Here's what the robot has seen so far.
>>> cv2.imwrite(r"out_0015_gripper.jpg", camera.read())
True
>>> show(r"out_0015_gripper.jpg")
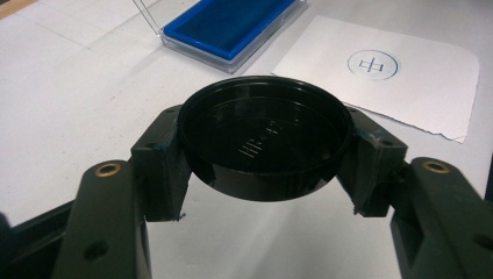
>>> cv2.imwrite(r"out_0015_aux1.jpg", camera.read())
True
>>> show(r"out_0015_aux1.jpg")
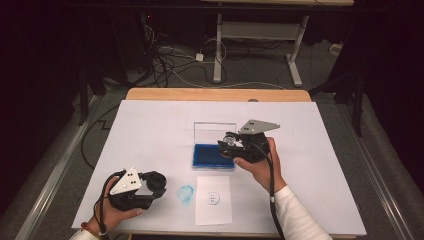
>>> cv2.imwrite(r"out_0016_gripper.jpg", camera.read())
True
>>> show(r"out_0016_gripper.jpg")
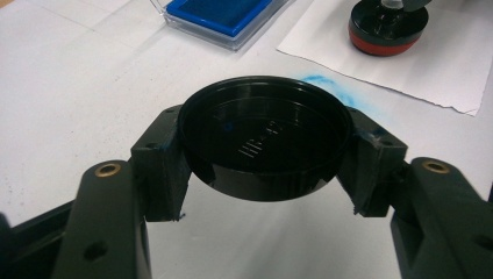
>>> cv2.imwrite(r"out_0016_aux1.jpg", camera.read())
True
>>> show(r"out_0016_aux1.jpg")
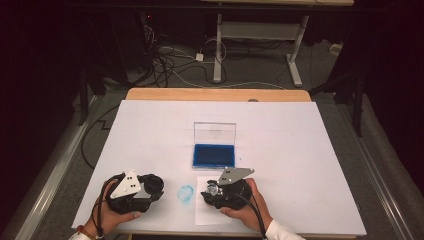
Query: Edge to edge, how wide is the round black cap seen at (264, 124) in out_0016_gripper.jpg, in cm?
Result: Roughly 5.5cm.
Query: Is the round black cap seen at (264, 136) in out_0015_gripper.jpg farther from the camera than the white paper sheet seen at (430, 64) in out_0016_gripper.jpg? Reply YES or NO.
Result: NO.
